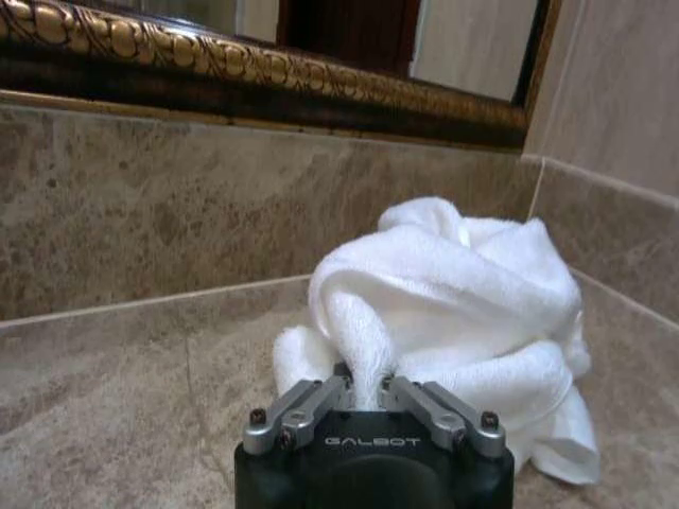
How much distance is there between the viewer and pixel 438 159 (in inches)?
16.97

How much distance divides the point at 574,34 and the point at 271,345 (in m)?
0.591

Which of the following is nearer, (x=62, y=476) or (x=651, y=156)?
(x=62, y=476)

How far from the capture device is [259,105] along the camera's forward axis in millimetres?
297

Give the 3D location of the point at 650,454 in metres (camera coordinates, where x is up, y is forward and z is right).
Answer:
(-0.113, 0.261, 0.233)

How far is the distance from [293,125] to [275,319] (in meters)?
0.134

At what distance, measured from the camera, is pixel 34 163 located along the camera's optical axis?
227 mm

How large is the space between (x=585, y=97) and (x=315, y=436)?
61.1 centimetres

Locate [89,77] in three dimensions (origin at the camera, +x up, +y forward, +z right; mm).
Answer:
(90, 232, -171)

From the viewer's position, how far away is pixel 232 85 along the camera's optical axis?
27.8 cm

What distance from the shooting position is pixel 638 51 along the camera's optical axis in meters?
0.486

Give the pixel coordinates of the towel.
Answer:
[446,308]

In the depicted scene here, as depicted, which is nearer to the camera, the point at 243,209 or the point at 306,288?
the point at 243,209

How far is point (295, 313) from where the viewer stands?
1.030ft

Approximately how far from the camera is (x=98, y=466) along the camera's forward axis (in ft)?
0.586

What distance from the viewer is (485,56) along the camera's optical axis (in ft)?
2.104

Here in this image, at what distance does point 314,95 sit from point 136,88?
14.2 cm

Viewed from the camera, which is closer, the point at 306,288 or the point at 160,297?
the point at 160,297
